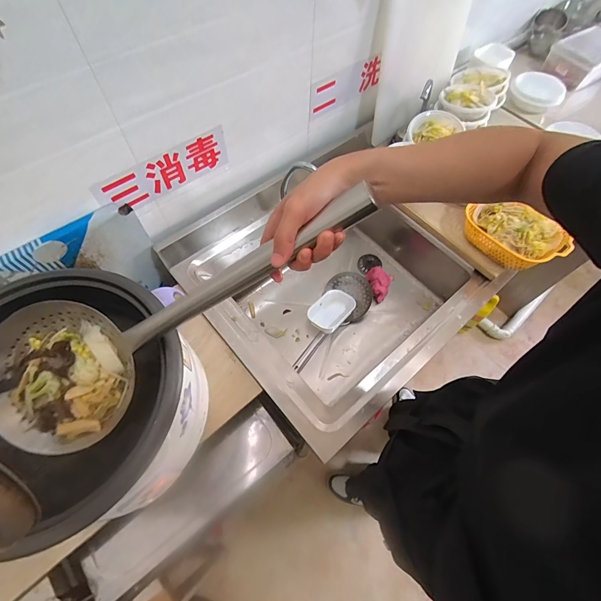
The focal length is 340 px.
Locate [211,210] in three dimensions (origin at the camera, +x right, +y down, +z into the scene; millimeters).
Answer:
(-234, -236, 892)

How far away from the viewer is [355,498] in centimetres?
118.5

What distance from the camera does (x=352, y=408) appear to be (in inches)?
26.53

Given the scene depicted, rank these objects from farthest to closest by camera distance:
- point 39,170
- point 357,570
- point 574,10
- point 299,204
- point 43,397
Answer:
point 357,570, point 574,10, point 39,170, point 43,397, point 299,204

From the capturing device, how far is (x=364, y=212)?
0.299 m

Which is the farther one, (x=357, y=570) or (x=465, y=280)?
(x=357, y=570)

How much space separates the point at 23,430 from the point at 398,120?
1.175 meters

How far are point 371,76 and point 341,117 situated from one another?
119 millimetres

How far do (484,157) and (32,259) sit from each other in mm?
727

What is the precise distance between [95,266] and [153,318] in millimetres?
365

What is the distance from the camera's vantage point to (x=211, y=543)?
1160mm

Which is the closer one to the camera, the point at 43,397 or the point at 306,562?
the point at 43,397

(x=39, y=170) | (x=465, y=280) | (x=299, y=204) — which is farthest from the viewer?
(x=465, y=280)

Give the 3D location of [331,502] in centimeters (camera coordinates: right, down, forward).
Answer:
(11.5, 74.4, 125.2)

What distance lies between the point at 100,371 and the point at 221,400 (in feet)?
0.811

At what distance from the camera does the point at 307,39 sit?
2.495 feet

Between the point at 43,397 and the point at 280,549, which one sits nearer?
the point at 43,397

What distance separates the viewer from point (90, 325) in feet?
1.711

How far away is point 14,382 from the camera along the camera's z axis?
50.5 cm

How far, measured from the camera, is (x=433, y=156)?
0.318 m

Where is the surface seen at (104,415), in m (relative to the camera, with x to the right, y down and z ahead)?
(-0.293, 0.172, 0.508)

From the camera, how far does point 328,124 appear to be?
0.944 m

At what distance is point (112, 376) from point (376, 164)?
1.558ft
